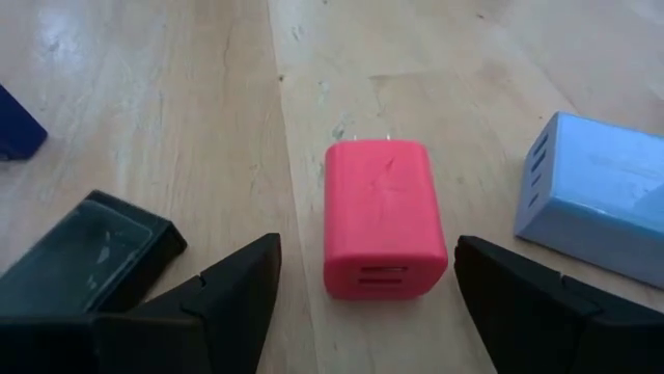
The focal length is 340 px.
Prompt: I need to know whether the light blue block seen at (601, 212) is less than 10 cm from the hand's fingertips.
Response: Yes

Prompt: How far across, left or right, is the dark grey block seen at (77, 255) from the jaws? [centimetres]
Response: left: 8.5

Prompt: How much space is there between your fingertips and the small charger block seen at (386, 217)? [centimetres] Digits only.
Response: 2.7

